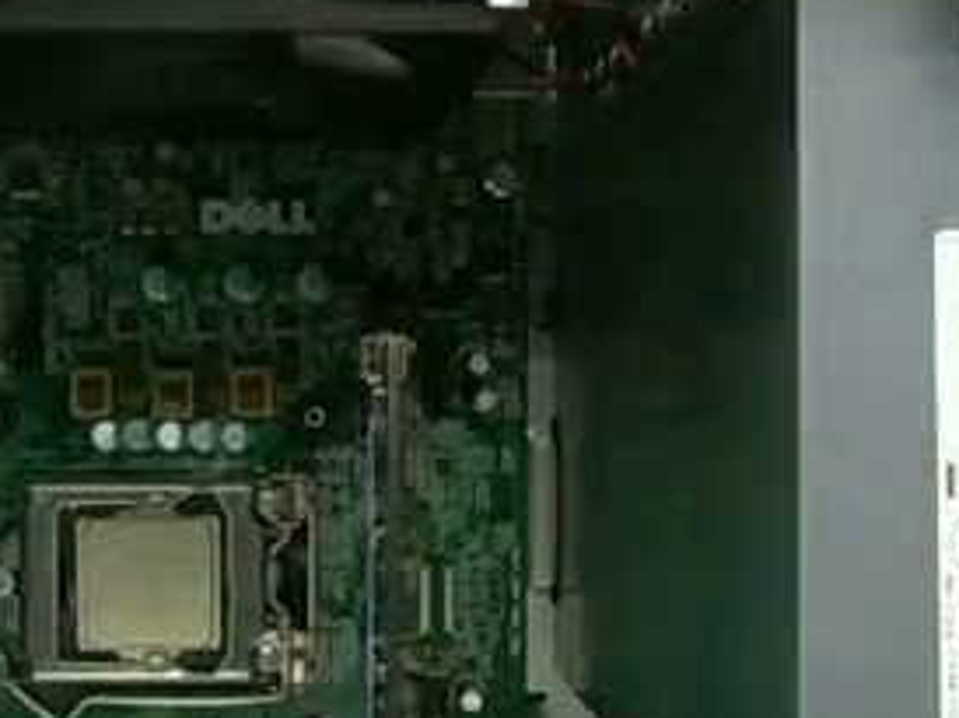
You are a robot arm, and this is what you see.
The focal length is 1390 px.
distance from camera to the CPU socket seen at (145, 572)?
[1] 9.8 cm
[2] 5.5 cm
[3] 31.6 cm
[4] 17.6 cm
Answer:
3
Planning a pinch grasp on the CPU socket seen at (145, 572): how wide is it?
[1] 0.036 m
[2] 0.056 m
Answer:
2
